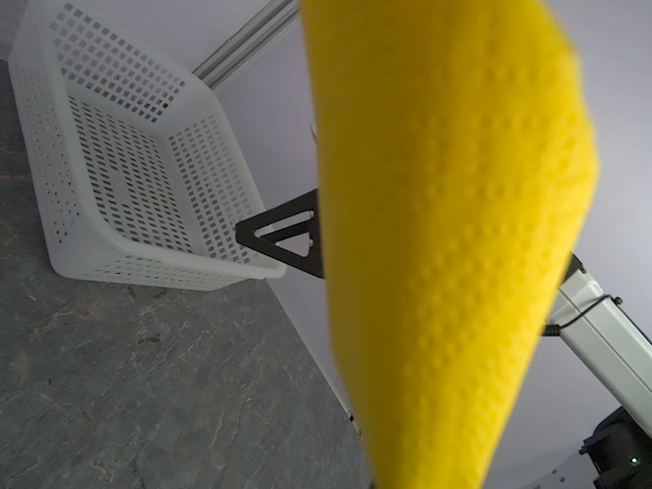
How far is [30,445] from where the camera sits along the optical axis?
344 mm

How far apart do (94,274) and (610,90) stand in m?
0.752

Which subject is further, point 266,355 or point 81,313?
point 266,355

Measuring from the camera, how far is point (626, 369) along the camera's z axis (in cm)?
30.5

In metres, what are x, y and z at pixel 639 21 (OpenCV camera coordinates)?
(0.506, -0.342, 0.538)

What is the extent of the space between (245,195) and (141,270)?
210 mm

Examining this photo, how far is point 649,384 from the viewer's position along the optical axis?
30.1 centimetres

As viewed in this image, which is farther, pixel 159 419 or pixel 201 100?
pixel 201 100

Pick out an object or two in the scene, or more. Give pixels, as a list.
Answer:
- napkin [448, 210]

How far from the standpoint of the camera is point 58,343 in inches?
15.82

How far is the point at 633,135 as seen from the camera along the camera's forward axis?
55.6cm

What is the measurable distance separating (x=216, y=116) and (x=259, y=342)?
1.126 ft

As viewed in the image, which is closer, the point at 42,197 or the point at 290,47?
the point at 42,197

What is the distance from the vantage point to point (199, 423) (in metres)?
0.461

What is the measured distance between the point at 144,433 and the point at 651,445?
49.1 centimetres

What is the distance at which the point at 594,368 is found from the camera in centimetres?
31.5

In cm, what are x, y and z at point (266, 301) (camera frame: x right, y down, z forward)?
(-9.3, 8.9, 68.8)

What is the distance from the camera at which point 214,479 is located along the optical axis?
43.7cm
